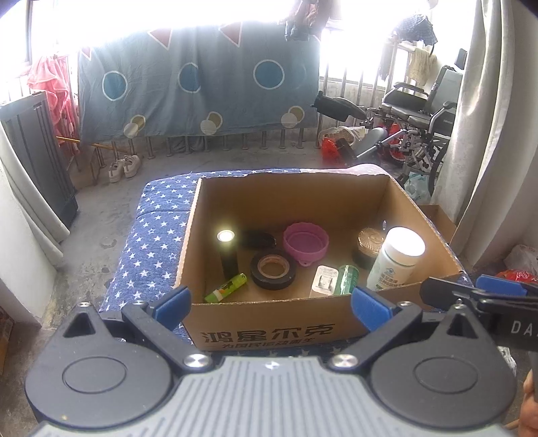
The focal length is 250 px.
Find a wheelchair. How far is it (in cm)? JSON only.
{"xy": [417, 124], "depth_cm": 114.7}
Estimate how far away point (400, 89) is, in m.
1.48
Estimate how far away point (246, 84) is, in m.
1.53
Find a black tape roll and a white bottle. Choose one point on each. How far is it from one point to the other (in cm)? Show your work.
Black tape roll: at (273, 269), depth ≈ 37.1 cm
White bottle: at (395, 264), depth ≈ 27.1 cm
Gap across the image ≈ 14.5 cm
Depth gap = 37.1 - 27.1 = 10.0 cm
Total distance = sqrt(gap across the image^2 + depth gap^2) = sqrt(14.5^2 + 10.0^2) = 17.6 cm
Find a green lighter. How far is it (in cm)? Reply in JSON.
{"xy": [226, 286], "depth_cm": 33.3}
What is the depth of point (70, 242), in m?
1.04
